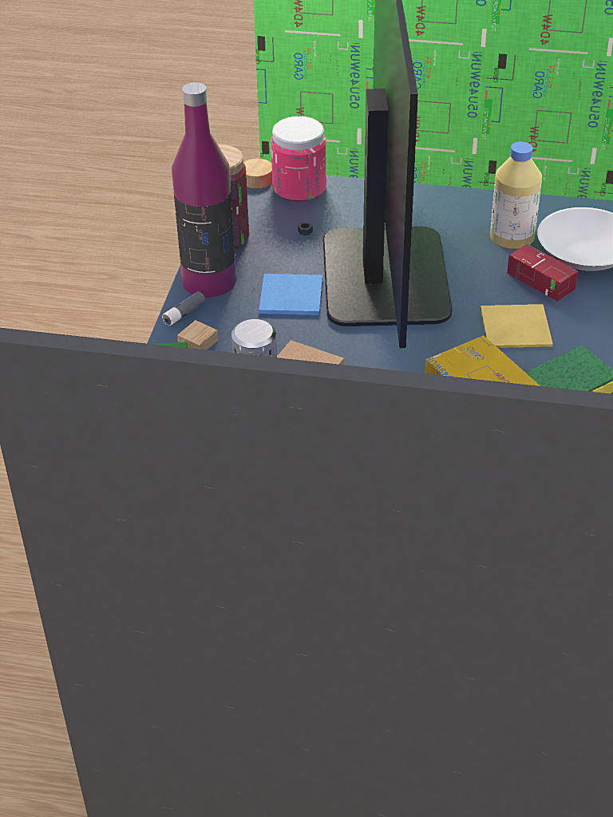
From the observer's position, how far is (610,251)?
74.98 inches

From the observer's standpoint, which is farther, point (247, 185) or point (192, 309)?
point (247, 185)

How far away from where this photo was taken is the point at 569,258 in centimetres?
189.3

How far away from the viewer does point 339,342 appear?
1.77 metres

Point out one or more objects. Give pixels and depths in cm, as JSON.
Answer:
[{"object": "bowl", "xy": [579, 238], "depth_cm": 193.0}, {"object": "block", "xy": [199, 336], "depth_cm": 175.1}]

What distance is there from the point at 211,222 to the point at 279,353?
203 mm

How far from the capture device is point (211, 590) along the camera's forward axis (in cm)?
141.2

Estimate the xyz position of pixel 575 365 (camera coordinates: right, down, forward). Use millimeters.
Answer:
(341, -55, 1686)

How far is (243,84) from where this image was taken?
351.0 centimetres

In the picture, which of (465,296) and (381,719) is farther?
(465,296)

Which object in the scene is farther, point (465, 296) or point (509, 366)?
point (465, 296)

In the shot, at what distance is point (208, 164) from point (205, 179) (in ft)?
0.06

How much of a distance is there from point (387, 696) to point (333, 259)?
0.67 metres

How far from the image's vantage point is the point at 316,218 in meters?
1.98

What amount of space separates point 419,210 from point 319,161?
166 mm

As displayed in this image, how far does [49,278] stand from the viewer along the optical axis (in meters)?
2.89

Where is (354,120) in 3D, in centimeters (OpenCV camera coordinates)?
(8.5, -50.8, 235.1)

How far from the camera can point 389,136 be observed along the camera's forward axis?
1668 mm
